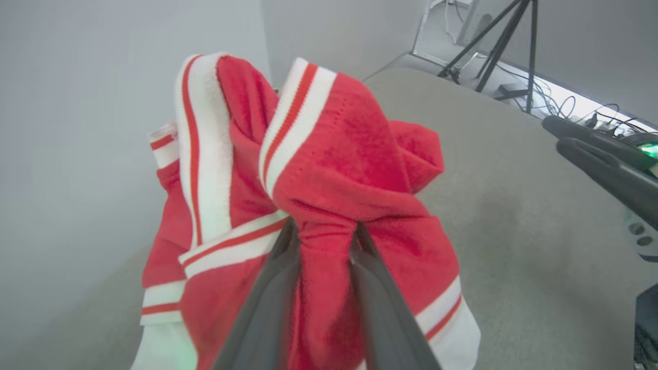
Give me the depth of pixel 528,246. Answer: 29.9 cm
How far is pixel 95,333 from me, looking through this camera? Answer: 22.5 cm
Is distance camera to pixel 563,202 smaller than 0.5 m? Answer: yes
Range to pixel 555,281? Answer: 27.6 cm
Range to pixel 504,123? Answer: 45.3 cm
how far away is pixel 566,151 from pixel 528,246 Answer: 16.4 cm
